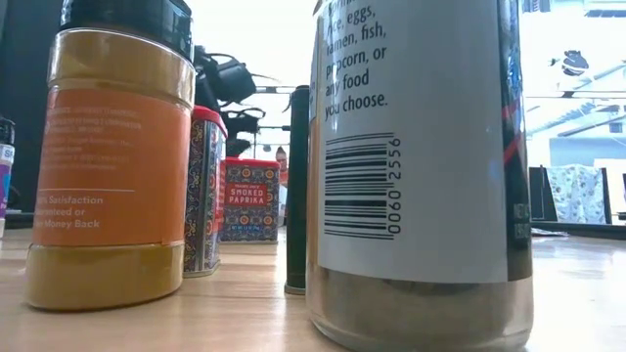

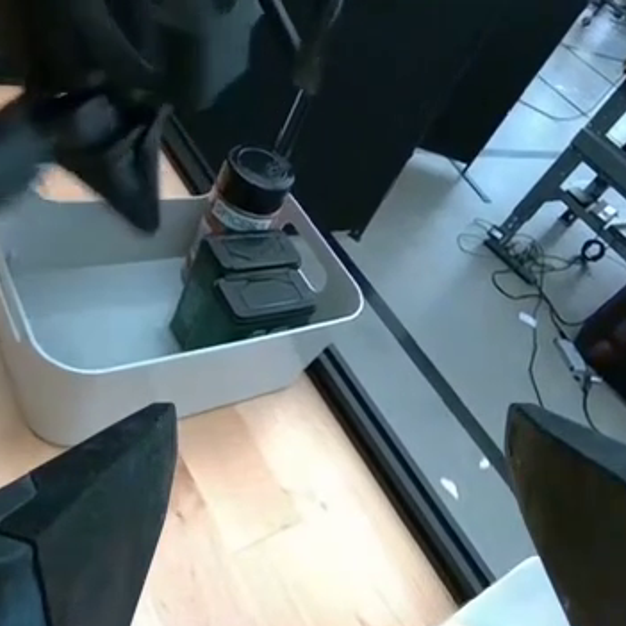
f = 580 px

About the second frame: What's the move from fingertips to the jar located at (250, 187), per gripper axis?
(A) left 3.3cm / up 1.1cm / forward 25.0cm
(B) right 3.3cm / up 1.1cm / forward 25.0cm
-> (A)
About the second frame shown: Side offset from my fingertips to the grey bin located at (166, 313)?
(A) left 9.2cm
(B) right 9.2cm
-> (A)
